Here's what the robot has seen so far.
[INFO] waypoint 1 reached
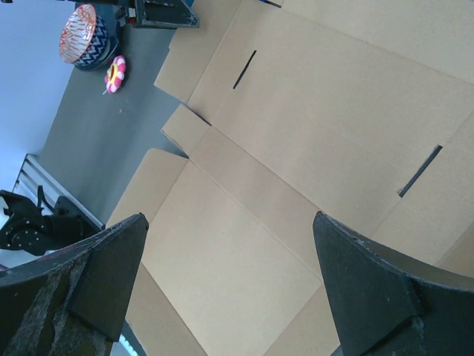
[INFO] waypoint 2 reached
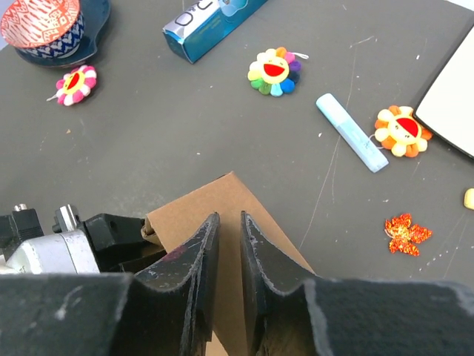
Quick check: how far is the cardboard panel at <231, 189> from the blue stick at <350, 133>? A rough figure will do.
Looks like 25 centimetres.
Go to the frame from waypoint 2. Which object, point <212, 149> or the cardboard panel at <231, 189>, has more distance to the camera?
Farther: point <212, 149>
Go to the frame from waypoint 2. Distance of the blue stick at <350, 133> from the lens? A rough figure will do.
36 centimetres from the camera.
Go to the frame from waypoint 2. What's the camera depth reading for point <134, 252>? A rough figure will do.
I'd estimate 19 centimetres.
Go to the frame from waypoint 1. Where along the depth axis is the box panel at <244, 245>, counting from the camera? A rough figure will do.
The depth is 37 centimetres.
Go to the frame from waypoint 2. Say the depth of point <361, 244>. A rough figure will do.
It's roughly 32 centimetres from the lens.
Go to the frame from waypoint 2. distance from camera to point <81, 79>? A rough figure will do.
Roughly 42 centimetres from the viewpoint.
